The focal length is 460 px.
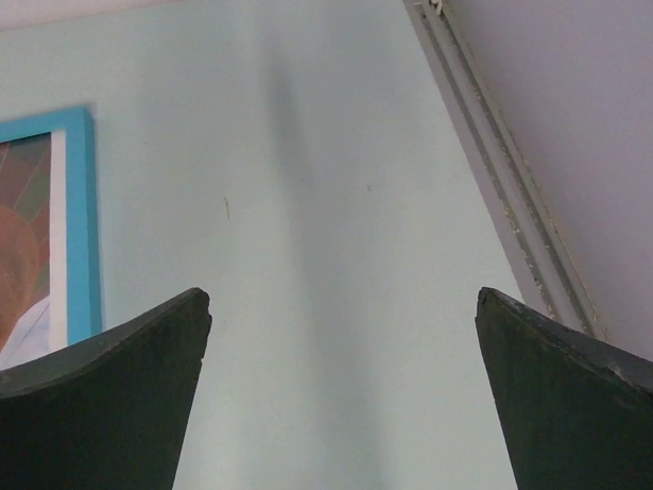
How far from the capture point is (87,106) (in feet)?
1.660

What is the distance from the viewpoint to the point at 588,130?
1.232 feet

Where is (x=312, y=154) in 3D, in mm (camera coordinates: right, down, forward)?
(-14, -91, 464)

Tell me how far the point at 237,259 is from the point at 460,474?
25.5 cm

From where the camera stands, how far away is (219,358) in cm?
38.3

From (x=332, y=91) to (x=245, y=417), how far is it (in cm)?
33.9

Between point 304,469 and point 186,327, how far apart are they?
0.262 meters

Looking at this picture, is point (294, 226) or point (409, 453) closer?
point (409, 453)

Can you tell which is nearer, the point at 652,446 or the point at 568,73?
the point at 652,446

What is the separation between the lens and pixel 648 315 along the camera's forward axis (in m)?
0.353

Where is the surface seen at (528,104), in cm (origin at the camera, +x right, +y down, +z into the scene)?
(20.6, -14.3, 45.6)

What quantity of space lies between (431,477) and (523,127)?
352 millimetres

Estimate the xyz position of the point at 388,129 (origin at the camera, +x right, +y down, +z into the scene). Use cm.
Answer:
(6.4, -12.0, 47.3)

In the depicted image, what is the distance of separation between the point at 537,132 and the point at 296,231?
261 mm

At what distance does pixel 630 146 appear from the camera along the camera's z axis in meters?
0.336

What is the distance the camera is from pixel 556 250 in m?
0.431

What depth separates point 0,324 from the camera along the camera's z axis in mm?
400

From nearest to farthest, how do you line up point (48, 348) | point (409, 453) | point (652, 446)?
point (652, 446), point (409, 453), point (48, 348)

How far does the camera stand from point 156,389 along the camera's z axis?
11.0 centimetres

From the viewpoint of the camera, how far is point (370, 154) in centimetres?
46.1

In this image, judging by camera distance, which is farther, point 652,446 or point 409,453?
point 409,453

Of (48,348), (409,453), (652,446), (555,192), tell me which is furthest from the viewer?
(555,192)

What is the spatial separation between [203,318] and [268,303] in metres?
0.256
